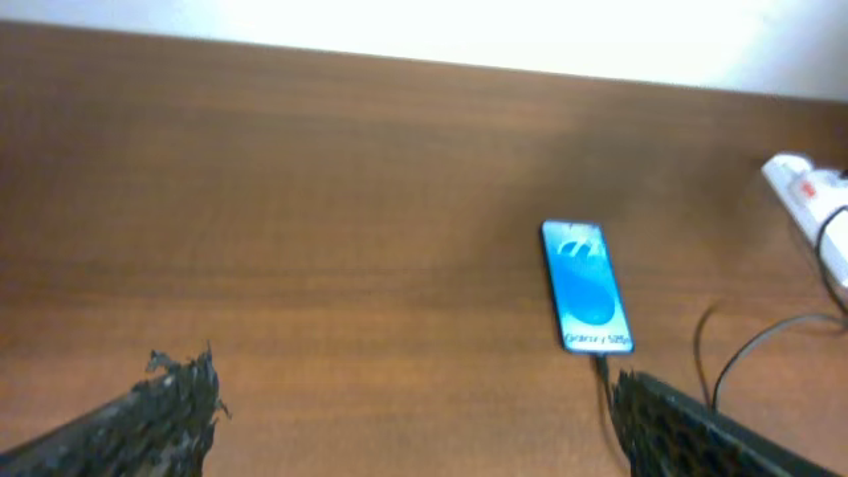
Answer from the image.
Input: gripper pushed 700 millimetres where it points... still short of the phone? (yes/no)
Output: no
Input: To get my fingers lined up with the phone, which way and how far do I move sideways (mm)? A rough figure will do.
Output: 172 to the right
